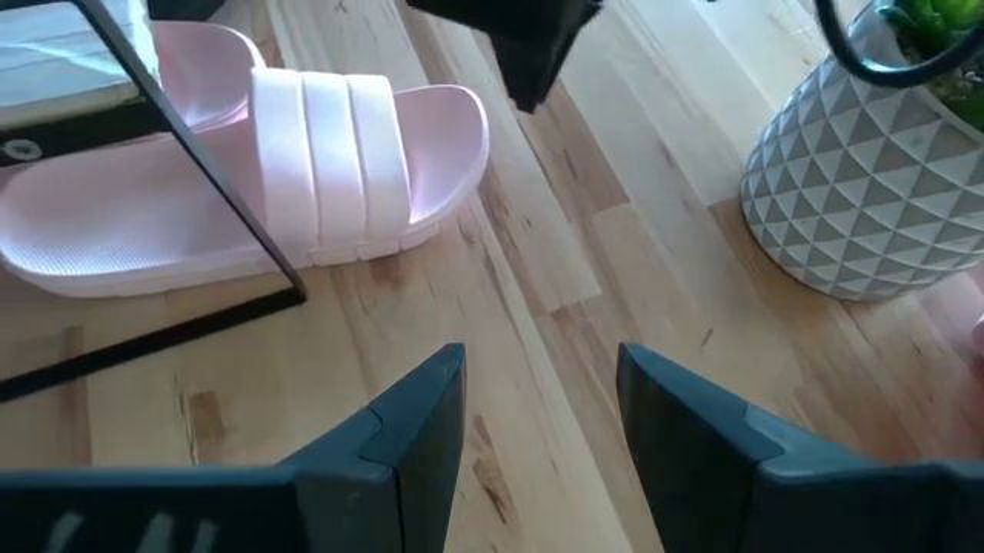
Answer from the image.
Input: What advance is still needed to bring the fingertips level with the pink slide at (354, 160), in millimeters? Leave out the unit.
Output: 150
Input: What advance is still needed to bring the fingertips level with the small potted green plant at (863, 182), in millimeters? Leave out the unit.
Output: 130
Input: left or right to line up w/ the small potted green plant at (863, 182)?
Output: right
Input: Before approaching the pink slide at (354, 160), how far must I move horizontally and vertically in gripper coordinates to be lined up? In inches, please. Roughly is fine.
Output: left by 3, up by 1
